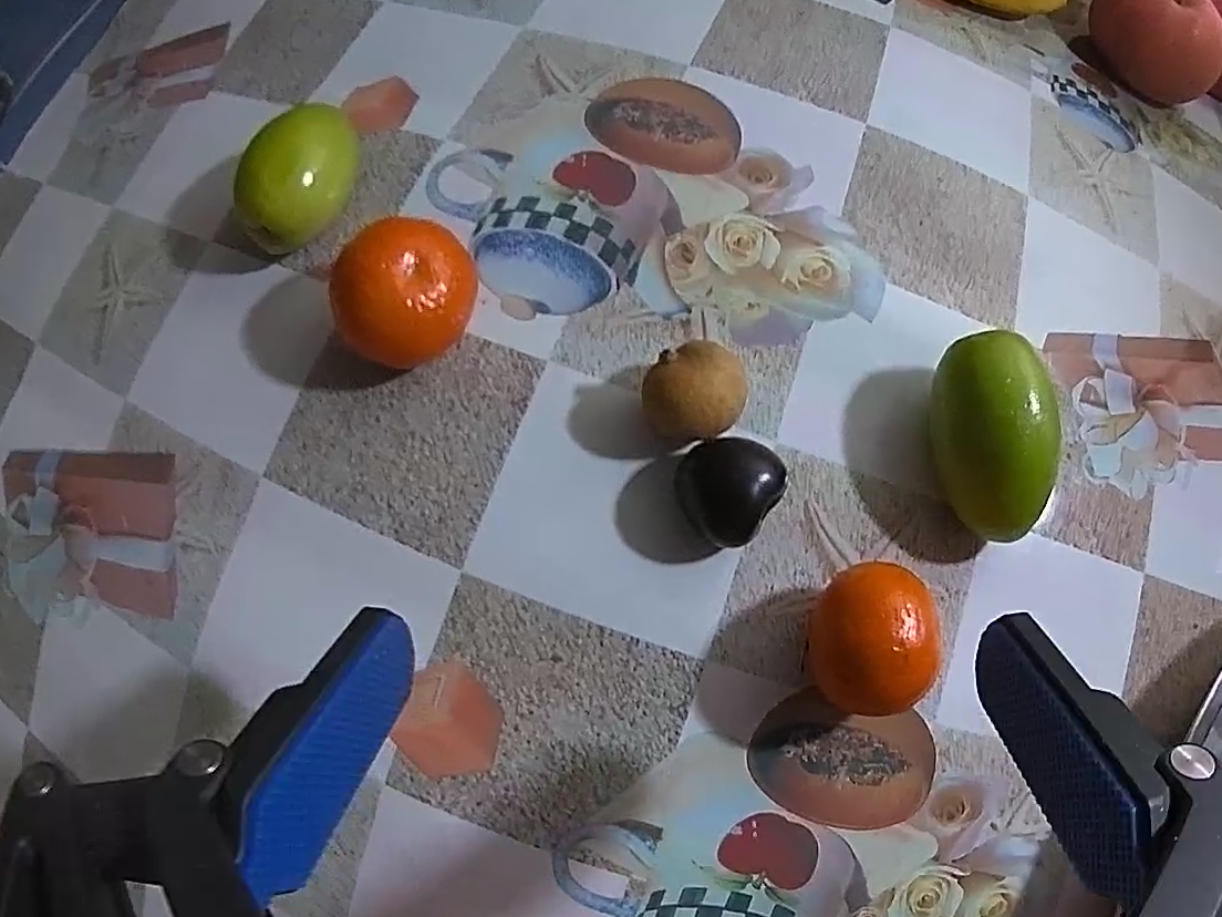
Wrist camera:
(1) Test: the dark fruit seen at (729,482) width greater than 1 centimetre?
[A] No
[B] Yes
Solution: [B]
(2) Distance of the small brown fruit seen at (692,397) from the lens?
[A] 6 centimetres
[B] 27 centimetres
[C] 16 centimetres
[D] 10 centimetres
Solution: [C]
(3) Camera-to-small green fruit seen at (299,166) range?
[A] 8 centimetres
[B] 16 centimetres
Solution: [B]
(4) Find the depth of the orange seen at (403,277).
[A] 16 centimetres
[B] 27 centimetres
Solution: [A]
